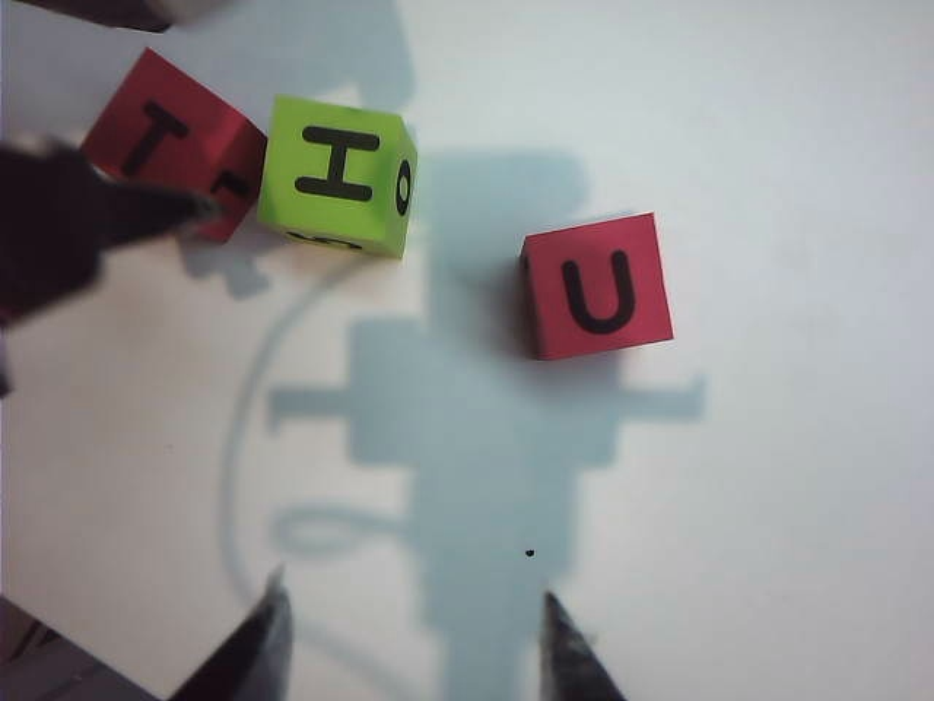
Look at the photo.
Which gripper side, right or left, should face the red block @ (594, 281) for a sideways push, as the camera sees it?
1. left
2. right
Answer:
2. right
If the green block @ (339, 174) tows the red block @ (594, 281) behind it, which way is the pair heading in the image, right or left?
1. left
2. right
Answer:
1. left
